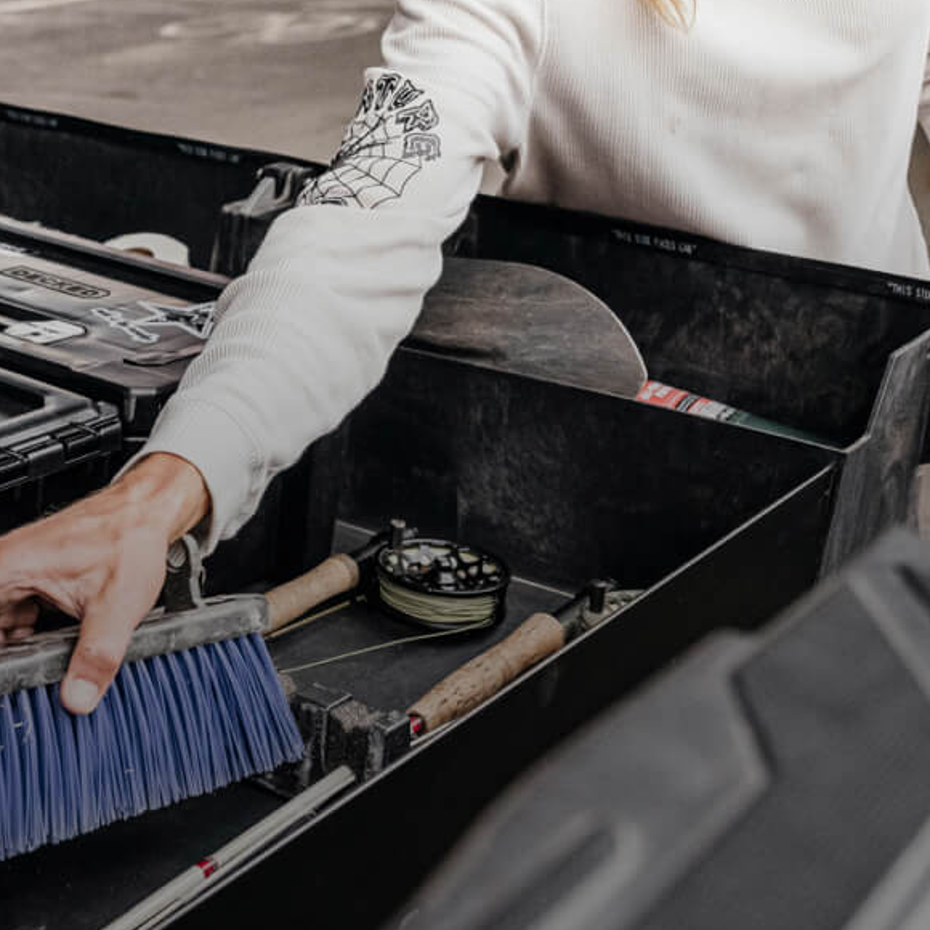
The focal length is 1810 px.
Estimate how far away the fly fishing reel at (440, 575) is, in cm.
183.5
